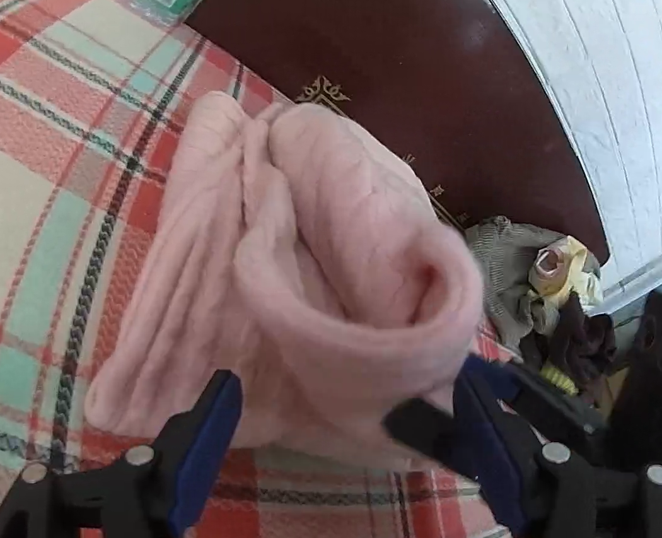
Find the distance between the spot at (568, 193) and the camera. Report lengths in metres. 0.545
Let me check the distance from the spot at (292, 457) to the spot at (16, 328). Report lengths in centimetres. 14.3
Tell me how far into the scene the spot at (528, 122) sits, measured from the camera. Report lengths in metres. 0.444
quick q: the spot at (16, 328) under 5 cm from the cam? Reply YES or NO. NO
